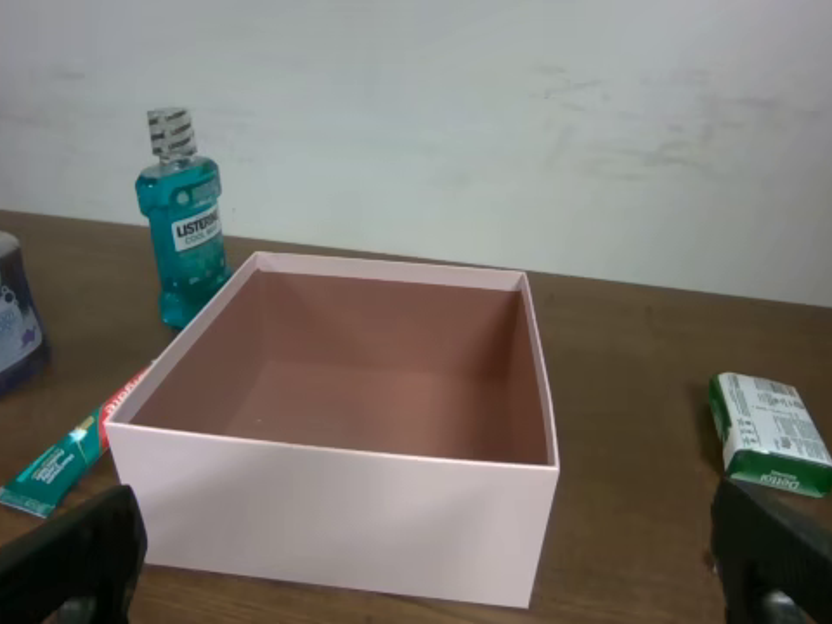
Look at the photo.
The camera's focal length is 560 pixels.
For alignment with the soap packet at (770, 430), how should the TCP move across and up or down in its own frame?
Right: 22.2 centimeters and down: 14.2 centimeters.
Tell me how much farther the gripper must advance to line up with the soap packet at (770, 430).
About 21.5 centimeters.
